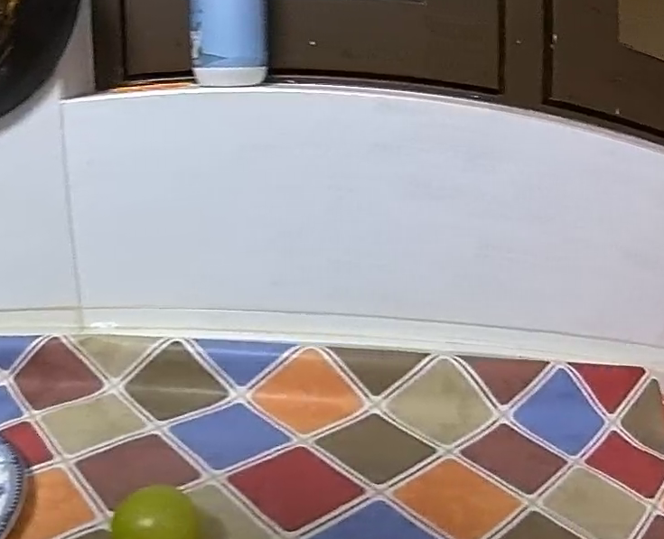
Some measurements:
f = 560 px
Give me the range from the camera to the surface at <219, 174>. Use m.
0.436 m

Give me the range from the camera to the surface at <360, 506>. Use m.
0.328 m

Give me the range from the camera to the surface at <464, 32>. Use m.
0.477 m

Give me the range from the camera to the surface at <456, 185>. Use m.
0.448 m

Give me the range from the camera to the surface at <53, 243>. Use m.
0.442 m

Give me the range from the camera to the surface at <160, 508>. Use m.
0.249 m

